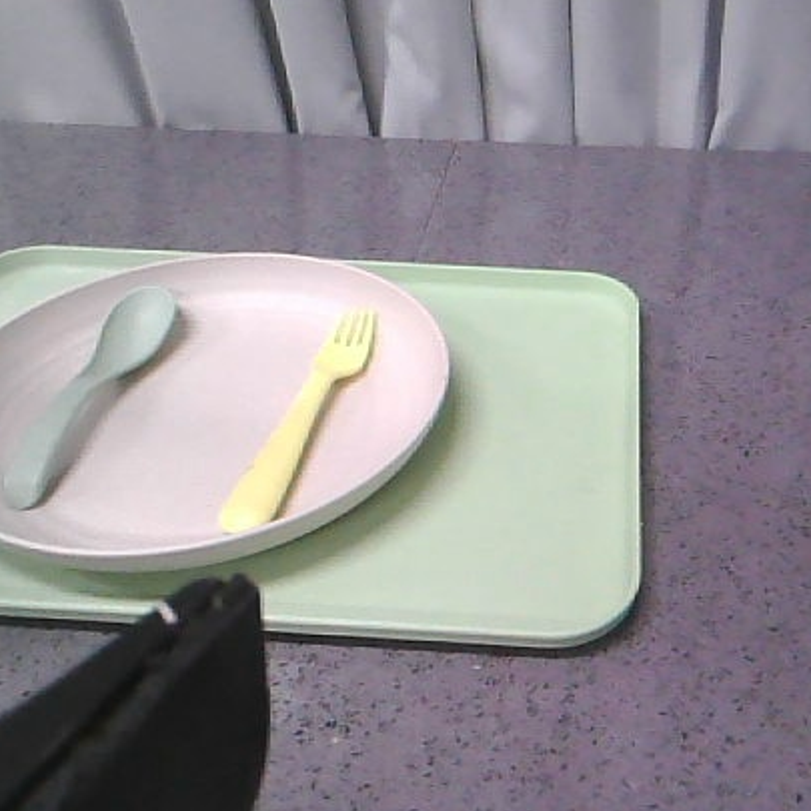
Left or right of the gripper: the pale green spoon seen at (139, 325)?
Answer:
left
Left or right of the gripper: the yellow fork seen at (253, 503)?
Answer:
left
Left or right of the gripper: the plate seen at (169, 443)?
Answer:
left
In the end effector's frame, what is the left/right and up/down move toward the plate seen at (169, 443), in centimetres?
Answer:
18.0 left, 11.8 down
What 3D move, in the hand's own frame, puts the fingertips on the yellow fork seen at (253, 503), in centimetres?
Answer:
13.1 left, 12.7 down, 27.1 forward
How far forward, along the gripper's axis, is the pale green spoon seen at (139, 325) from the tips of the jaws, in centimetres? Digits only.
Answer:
37.9
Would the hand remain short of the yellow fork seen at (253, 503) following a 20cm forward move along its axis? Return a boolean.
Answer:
True
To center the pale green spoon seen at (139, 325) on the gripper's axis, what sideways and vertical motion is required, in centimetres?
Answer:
21.5 left, 8.4 down
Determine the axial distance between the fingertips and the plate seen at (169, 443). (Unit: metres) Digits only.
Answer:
0.311
